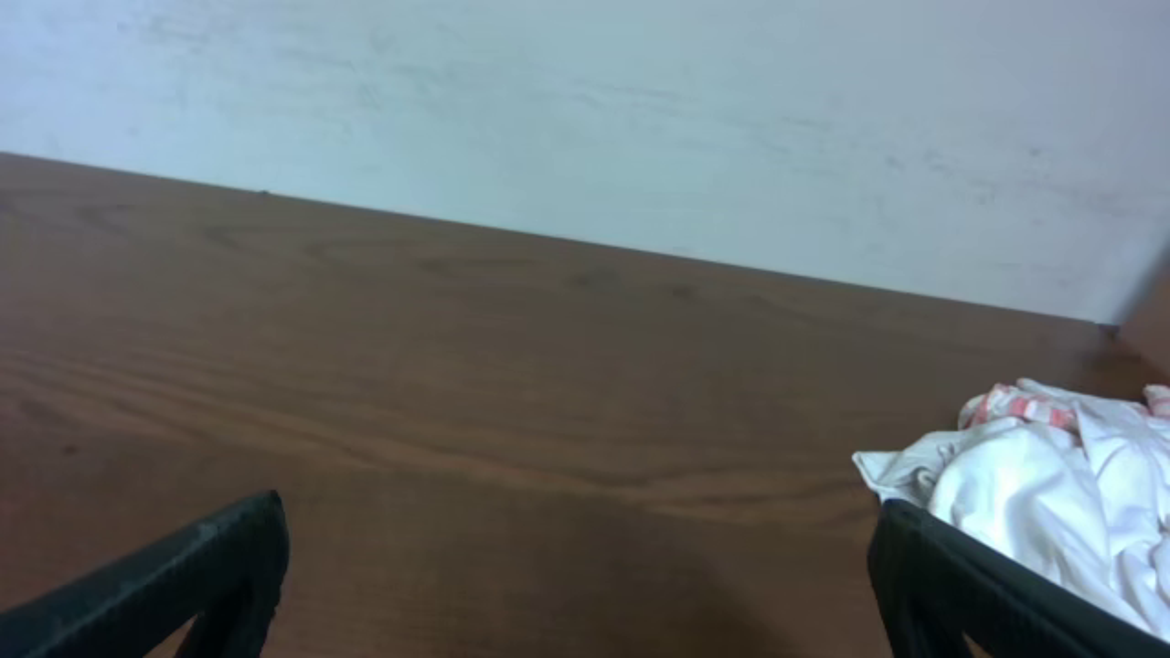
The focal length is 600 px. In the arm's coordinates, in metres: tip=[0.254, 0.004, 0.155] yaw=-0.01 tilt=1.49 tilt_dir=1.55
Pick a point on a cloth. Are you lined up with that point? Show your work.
Cloth: pixel (1046, 477)
Spot straight below the gripper: below the picture
Offset right in the picture ~ 0.251 m
Offset up in the picture ~ 0.162 m
Picture right, in the arm's axes = (cos(yaw), sin(yaw)) = (cos(-0.01), sin(-0.01)) = (1.000, -0.010)
Picture up, in the arm's axes = (-sin(yaw), cos(yaw)) = (0.010, 1.000)
Move = offset right * picture right + offset up * picture up = 0.251 * (1.000, -0.010) + 0.162 * (0.010, 1.000) = (0.253, 0.159) m
Goal = tip + move = (0.254, 0.004) + (0.253, 0.159) = (0.507, 0.163) m
Distance to move = sqrt(0.253**2 + 0.159**2) = 0.299 m
Lined up (within 0.02 m)? 0.299 >= 0.02, so no
